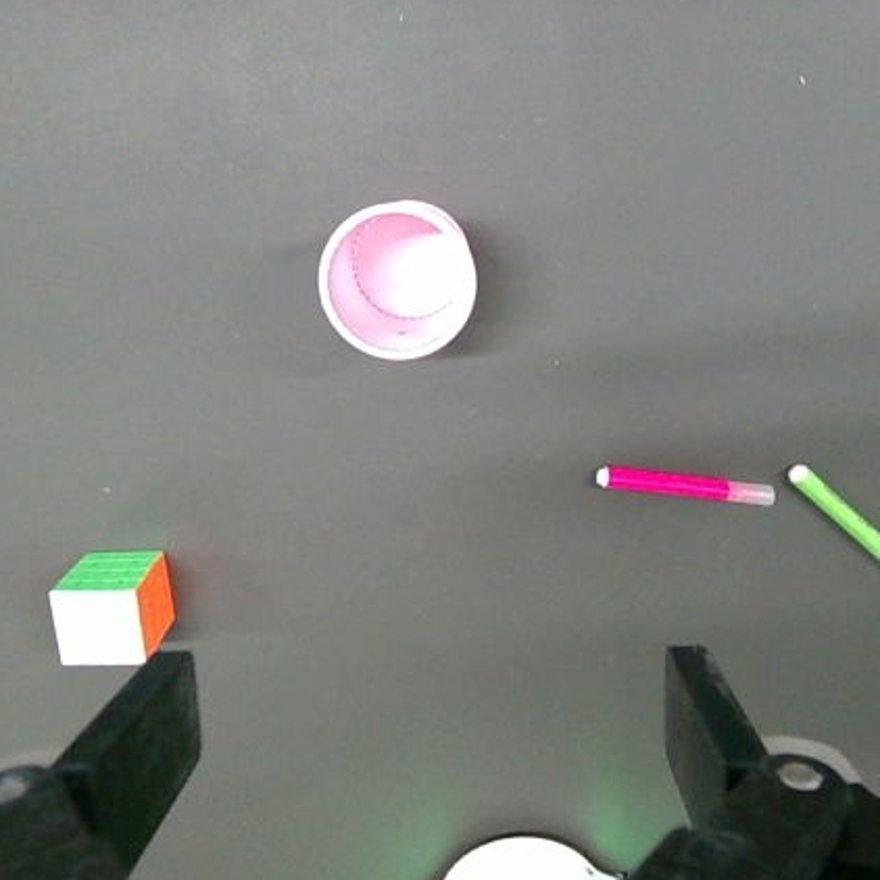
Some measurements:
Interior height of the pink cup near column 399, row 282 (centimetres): 9.6 centimetres
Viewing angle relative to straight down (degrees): 20 deg
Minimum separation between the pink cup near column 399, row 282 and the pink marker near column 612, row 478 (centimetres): 16.1 centimetres
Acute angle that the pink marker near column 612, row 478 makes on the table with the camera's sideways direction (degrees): 7 deg
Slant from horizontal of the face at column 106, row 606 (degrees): 4 deg
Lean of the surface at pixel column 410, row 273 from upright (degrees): 88 deg
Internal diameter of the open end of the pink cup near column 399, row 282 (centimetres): 8.2 centimetres
